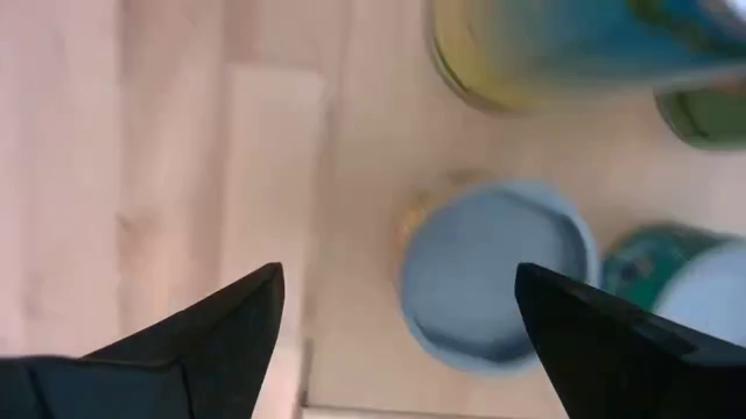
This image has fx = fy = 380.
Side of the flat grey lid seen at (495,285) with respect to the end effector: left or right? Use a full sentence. The flat grey lid seen at (495,285) lies to the gripper's right.
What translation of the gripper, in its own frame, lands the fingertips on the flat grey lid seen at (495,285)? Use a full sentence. In the gripper frame, the offset from the fingertips to the flat grey lid seen at (495,285) is 3.7 cm right, 2.2 cm down and 3.1 cm forward.
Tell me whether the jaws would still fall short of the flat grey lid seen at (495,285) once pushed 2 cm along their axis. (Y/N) Y.
